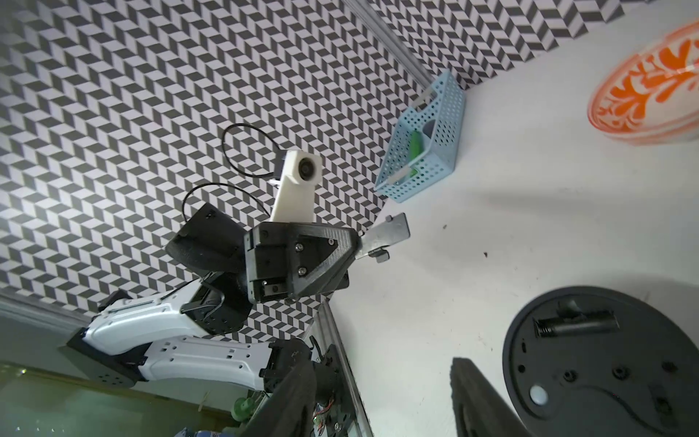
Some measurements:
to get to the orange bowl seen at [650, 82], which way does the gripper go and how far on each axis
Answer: Right by 0.267 meters, then up by 0.101 meters, then forward by 0.209 meters.
